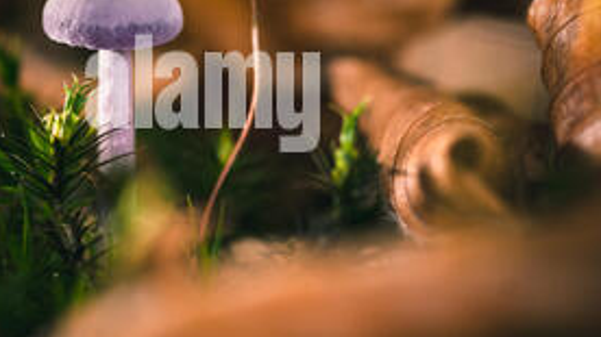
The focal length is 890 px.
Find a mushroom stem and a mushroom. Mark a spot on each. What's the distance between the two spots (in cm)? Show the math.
Mushroom stem: at (116, 109), depth ≈ 17.6 cm
Mushroom: at (114, 40), depth ≈ 16.7 cm
Gap in the image plane ≈ 1.3 cm
Depth gap = 17.6 - 16.7 = 0.9 cm
Distance = √(gap in the image plane² + depth gap²) = √(1.3² + 0.9²) = 1.6 cm
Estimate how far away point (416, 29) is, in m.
0.215
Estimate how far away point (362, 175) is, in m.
0.170
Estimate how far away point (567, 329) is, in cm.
10.0
